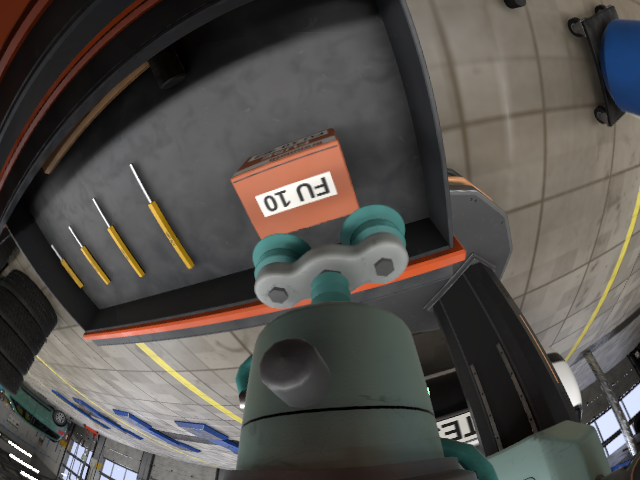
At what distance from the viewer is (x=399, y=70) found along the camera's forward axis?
8.87 inches

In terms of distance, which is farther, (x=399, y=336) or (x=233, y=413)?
(x=233, y=413)

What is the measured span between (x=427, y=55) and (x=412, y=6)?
0.539ft

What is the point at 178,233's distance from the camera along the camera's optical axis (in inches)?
13.08

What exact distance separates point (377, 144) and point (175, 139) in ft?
0.763

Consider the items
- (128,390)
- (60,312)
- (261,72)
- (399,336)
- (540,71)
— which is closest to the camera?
(399,336)

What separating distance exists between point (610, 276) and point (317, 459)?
258.3 centimetres

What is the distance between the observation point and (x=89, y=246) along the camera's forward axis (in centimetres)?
34.3

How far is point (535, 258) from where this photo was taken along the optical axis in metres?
1.032

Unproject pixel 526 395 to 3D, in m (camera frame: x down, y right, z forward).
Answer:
(0.320, 0.425, 0.361)

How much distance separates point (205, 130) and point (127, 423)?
552.9 cm

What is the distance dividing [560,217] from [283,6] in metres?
1.398

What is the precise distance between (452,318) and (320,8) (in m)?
0.763

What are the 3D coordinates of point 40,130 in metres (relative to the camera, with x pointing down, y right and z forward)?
(-0.088, -0.226, 0.114)

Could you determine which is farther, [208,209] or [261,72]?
[208,209]

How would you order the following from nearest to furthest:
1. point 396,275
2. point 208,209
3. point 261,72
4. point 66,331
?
1. point 396,275
2. point 261,72
3. point 208,209
4. point 66,331

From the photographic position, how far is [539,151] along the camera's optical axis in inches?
29.42

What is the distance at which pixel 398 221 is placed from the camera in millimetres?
124

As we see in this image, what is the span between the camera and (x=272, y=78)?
0.766 ft

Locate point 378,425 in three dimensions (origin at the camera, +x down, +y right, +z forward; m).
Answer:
(0.034, 0.011, 0.040)

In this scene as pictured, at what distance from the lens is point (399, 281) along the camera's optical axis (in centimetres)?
28.5

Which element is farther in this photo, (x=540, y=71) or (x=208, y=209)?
(x=540, y=71)

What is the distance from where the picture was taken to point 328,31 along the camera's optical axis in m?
0.207
